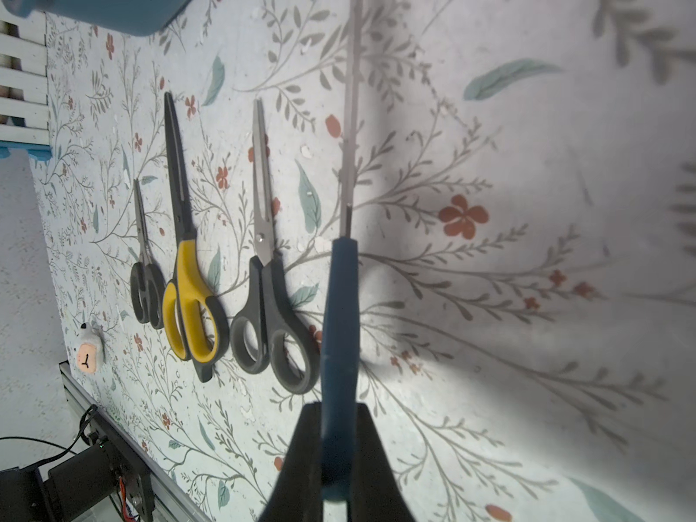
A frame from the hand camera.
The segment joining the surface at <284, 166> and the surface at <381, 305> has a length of 77 mm.
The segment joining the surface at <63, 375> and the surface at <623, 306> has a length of 824 mm.
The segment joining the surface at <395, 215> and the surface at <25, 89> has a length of 487 mm.
